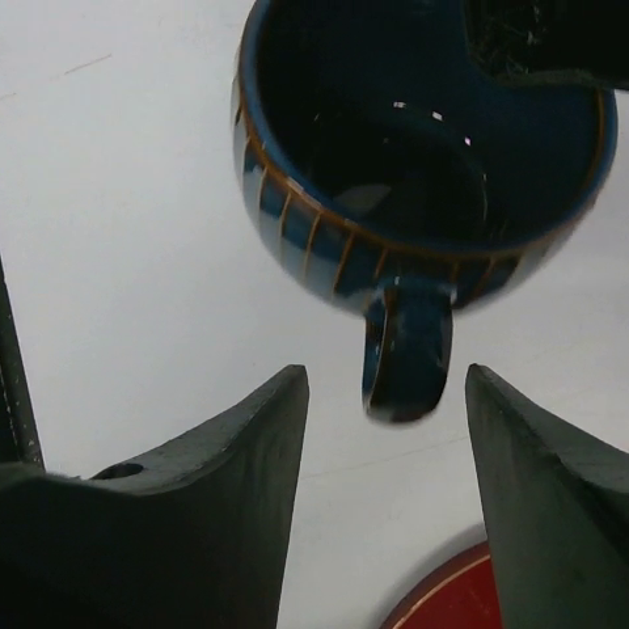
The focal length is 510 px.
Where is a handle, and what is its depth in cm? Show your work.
Pixel: (408, 313)
Endpoints: (403, 422), (411, 279)
Apparent size = √((411 − 403)² + (422 − 279)²) = 143 px
True size ≈ 2.9 cm
Distance from the camera = focal length × true size / apparent size = 510 × 2.9 / 143 = 10.3 cm
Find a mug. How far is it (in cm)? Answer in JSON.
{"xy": [359, 173], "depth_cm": 13.7}
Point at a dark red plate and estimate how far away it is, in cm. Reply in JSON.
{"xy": [455, 596], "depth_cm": 35.0}
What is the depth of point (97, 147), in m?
0.285
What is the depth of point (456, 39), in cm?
12.7
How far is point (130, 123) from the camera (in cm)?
28.8
